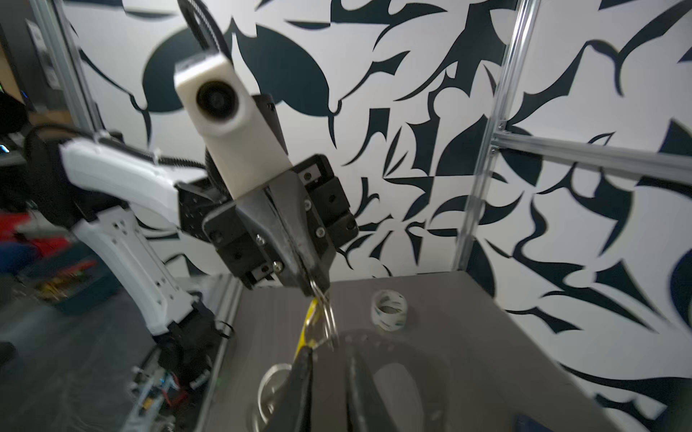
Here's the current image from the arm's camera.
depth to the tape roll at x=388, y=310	63 cm
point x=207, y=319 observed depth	45 cm
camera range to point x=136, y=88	55 cm
